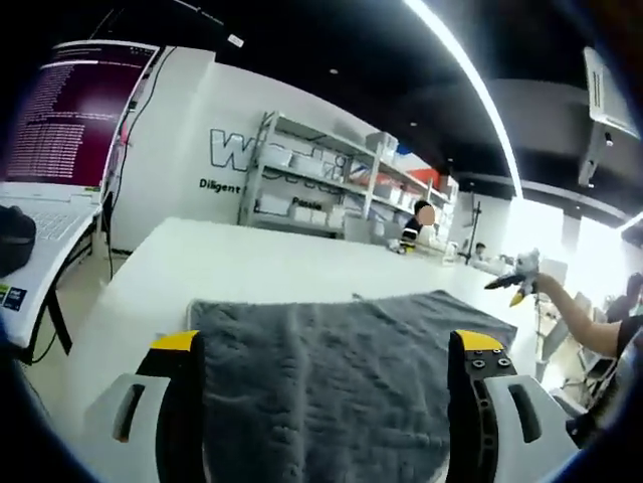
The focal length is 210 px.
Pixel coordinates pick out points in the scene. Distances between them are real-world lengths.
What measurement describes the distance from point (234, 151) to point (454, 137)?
351.0cm

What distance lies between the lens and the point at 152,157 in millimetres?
1625

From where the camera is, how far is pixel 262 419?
0.408ft

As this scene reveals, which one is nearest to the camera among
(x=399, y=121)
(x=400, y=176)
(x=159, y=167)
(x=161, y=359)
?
(x=161, y=359)

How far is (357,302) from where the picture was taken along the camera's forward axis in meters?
0.43

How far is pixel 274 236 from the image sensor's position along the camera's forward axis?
3.177ft

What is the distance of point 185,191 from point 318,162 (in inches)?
67.83

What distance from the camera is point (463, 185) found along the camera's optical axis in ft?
16.53

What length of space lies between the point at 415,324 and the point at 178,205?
8.534ft

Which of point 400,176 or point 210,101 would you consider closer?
point 210,101

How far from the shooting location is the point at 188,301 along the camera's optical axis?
0.28 metres

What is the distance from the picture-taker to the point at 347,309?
0.39m

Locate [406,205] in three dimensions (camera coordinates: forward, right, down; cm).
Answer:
(344.5, 139.1, -61.3)

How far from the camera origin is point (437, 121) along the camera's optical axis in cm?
261.3

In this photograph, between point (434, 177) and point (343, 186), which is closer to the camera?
point (343, 186)

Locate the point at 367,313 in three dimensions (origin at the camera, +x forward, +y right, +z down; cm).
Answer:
(38.4, 7.9, 13.6)

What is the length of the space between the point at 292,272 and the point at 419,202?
2230 mm

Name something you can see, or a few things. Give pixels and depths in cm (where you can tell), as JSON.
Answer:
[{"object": "grey towel", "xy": [341, 372], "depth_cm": 21.1}, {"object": "laptop", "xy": [60, 131]}, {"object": "white bench", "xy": [252, 263], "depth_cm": 53.7}]
